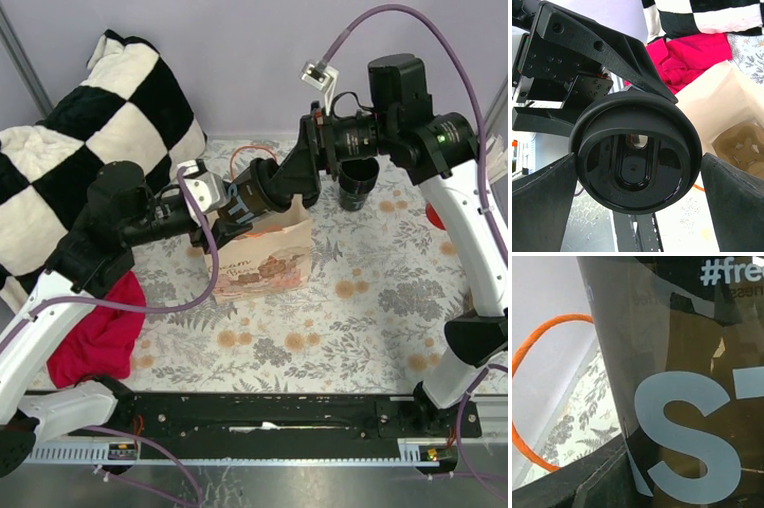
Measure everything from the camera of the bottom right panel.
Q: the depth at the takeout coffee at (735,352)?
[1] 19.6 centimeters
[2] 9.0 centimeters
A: 2
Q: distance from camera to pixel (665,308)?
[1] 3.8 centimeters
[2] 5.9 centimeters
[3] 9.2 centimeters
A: 3
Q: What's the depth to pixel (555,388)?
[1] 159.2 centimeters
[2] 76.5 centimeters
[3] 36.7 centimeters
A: 2
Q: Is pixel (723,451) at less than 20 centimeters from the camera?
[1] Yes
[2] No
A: 1
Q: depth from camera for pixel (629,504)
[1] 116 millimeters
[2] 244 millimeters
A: 1
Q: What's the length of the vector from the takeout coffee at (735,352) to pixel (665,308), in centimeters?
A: 1.7 centimeters.
